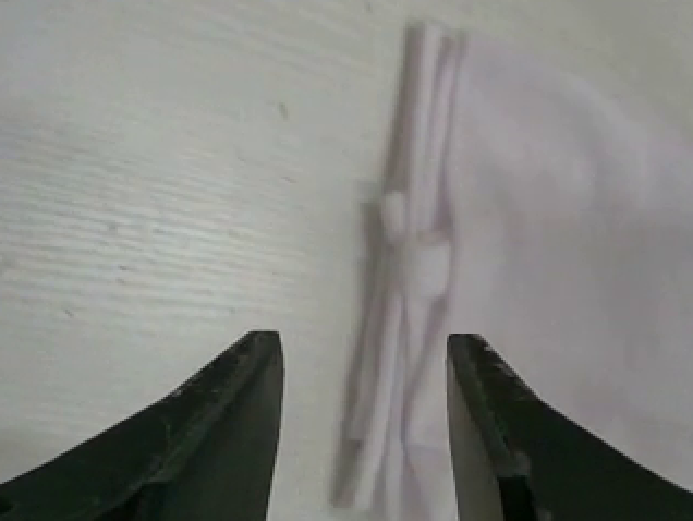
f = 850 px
> In terms of distance from the camera, by what margin does point 338,354 exceed point 16,515? Give it in centimeters. A rough figure will do. Digits only.
18
> In this picture, how far from the camera is point 654,513? Give it in centimeters. A rough figure will do. Digits only.
7
> what's the real distance point 88,284 to point 654,513
Give it in centimeters. A rough figure will do. Digits only.
18
> Let me know how far beyond point 157,467 point 88,284 sits along the viewing direction. Give it in centimeters. A rough figure will do. Digits only.
13
> Find the depth of point 619,291. Give it in centimeters. A rough figure will do. Digits only.
33
> Distance of point 290,450 from the lens? Give it in centimeters. A rough figure will do. Digits only.
24
> If you measured straight from point 16,515 to point 290,450 with a ruler, what would you get? Give it in centimeters. A rough figure will do. Digits only.
17
